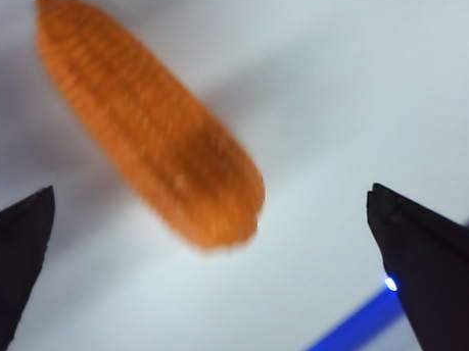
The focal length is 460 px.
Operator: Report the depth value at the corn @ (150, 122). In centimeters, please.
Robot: It's 18.4 centimeters away.
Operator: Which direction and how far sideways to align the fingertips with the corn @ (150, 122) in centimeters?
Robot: Roughly 2.5 centimeters left.
